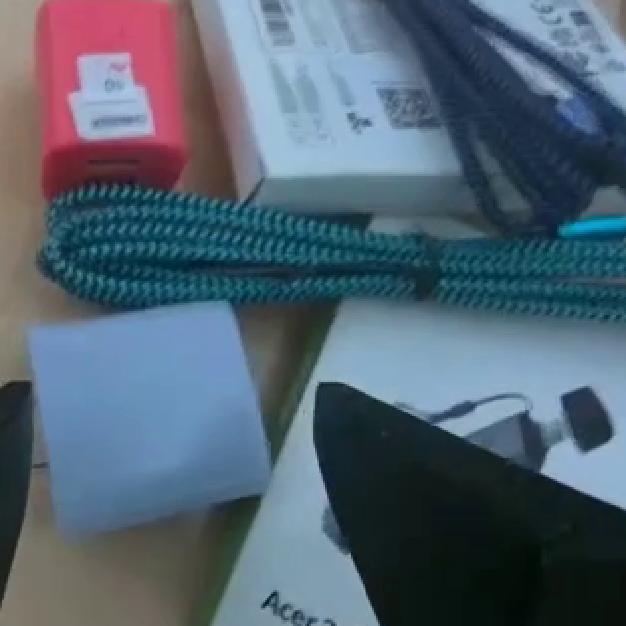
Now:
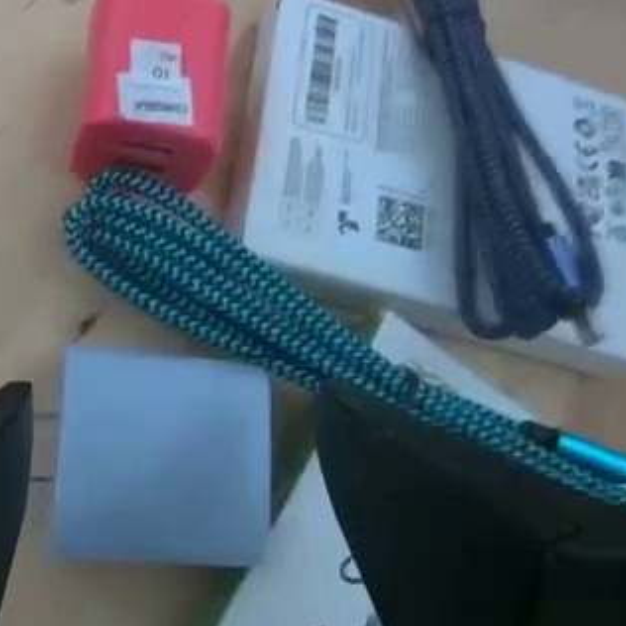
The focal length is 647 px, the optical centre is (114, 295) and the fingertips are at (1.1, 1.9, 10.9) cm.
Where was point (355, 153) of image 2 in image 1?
[336, 61]
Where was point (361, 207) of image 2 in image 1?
[365, 104]
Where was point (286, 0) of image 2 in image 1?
out of view
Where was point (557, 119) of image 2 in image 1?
out of view
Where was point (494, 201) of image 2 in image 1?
[481, 88]
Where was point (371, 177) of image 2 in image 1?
[362, 77]
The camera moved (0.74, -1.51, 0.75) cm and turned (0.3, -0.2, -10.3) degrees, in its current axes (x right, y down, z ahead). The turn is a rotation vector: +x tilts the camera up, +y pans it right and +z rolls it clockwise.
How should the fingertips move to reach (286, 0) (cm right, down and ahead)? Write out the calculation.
In image 1: out of view, so can't triangulate
Depth by eye ~ 17.2 cm
Right of the camera = (x - centre x) * depth / focal length = (286 - 114) * 17.2 / 647 = 4.6 cm
Down from the camera = (y - centre y) * depth / focal length = (0 - 295) * 17.2 / 647 = -7.8 cm
Offset = (right, down, depth) - fingertips = (4.6, -7.8, 17.2) - (1.1, 1.9, 10.9) = (3.5, -9.7, 6.3) cm
Between the fingers? no
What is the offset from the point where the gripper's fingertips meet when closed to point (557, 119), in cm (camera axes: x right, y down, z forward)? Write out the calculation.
In image 1: out of view, so can't triangulate
Depth by eye ~ 17.7 cm
Right of the camera ~ 12.3 cm
Down from the camera ~ -4.9 cm
Offset = (right, down, depth) - fingertips = (12.3, -4.9, 17.7) - (1.1, 1.9, 10.9) = (11.2, -6.8, 6.8) cm
Between the fingers? no
